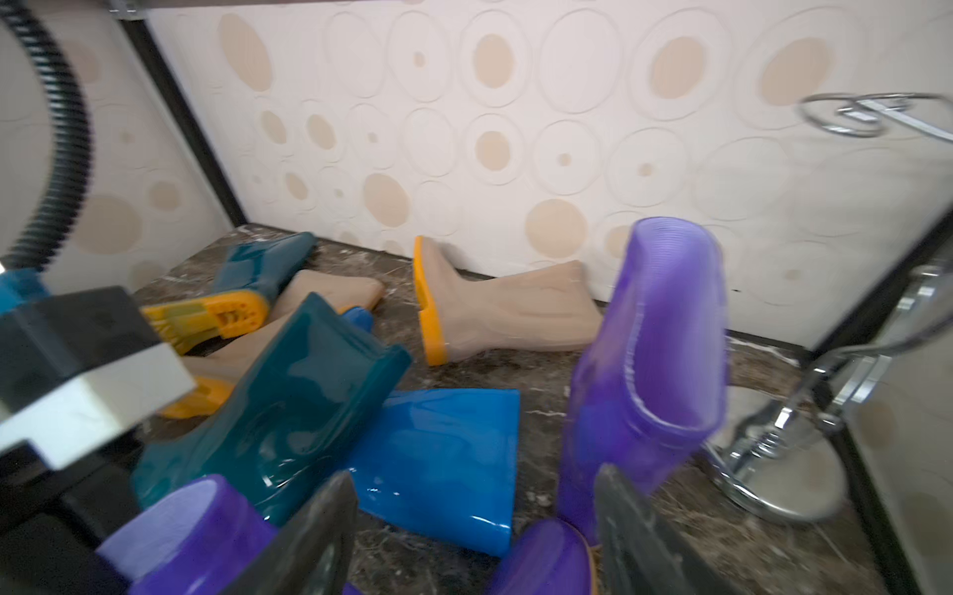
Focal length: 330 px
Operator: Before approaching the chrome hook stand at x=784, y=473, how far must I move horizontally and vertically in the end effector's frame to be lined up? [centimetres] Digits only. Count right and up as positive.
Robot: 32.8, -22.8
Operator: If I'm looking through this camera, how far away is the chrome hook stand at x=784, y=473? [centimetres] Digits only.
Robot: 35.4
